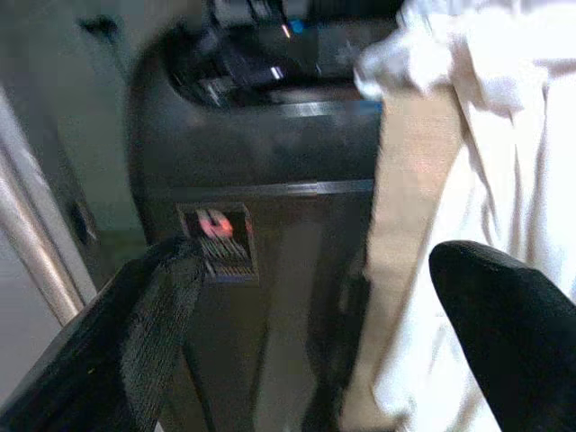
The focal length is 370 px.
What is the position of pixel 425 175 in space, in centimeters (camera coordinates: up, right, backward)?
(2.6, 8.4, -22.9)

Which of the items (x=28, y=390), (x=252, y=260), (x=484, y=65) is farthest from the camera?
(x=252, y=260)

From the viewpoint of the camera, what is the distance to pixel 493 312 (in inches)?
2.92

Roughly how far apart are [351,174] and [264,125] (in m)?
0.064

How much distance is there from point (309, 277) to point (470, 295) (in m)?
0.202

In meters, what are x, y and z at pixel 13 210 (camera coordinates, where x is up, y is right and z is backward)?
(0.003, -0.153, -0.202)

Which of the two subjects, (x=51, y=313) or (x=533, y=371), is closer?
(x=533, y=371)

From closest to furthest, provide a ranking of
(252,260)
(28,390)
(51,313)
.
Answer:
(28,390) < (51,313) < (252,260)

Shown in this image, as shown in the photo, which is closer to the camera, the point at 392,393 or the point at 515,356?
the point at 515,356

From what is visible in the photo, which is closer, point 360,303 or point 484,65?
point 484,65

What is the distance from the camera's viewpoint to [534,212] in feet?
0.681

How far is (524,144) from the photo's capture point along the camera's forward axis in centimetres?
20.0

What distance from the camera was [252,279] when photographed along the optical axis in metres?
0.286

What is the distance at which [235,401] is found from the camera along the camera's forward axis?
37.9cm

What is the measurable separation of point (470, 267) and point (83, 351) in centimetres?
7.9

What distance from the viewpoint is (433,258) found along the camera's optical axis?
4.07 inches

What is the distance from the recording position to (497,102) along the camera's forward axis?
0.647ft

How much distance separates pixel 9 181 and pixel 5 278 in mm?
52

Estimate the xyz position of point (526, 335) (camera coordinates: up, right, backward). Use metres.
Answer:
(-0.021, 0.042, -0.064)

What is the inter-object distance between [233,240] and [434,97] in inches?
6.39

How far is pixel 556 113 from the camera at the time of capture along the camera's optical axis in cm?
19.1

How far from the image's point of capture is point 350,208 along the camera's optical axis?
24.9cm
